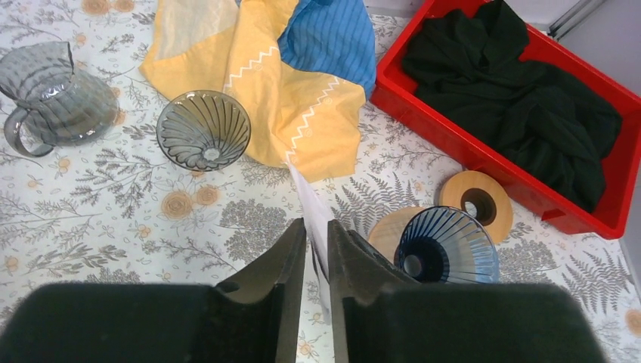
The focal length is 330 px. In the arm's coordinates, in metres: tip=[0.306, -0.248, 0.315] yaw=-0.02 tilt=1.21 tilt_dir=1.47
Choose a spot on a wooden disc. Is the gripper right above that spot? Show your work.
Wooden disc: at (470, 187)
Spot straight below the gripper: (273, 271)
Gap right in the picture ≈ 0.296 m
Gap up in the picture ≈ 0.131 m
Picture right, in the arm's axes = (cos(yaw), sin(yaw)) = (cos(-0.02), sin(-0.02)) = (1.000, -0.020)
Picture up, in the arm's axes = (-sin(yaw), cos(yaw)) = (0.020, 1.000)
Move = gap right * picture right + gap up * picture up = 0.296 * (1.000, -0.020) + 0.131 * (0.020, 1.000) = (0.299, 0.125) m
New position = tip + move = (0.306, -0.248) + (0.299, 0.125) = (0.605, -0.123) m
Length of the move = sqrt(0.299^2 + 0.125^2) = 0.324 m
Lined up (within 0.02 m)? 0.324 >= 0.02, so no
